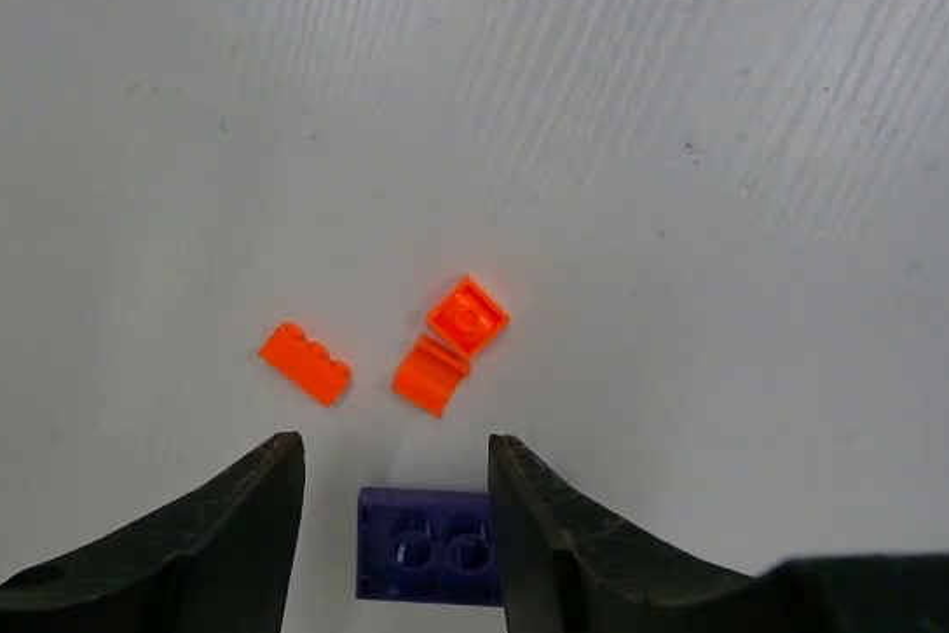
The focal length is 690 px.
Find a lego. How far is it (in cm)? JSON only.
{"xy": [426, 541], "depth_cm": 19.2}
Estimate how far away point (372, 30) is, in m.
0.16
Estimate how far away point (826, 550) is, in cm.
20.2
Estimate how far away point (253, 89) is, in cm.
16.9
